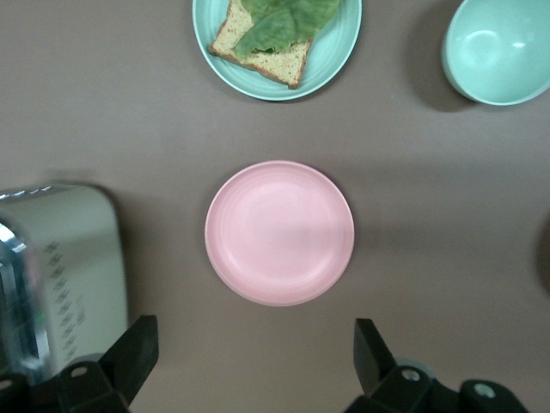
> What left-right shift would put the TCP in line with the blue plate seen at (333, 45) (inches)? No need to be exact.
Estimate: 3 inches right.
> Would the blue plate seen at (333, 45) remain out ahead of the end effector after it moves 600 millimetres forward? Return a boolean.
False
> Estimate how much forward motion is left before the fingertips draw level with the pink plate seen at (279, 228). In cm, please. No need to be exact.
Estimated 29 centimetres.
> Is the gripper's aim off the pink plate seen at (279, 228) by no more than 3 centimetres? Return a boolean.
True
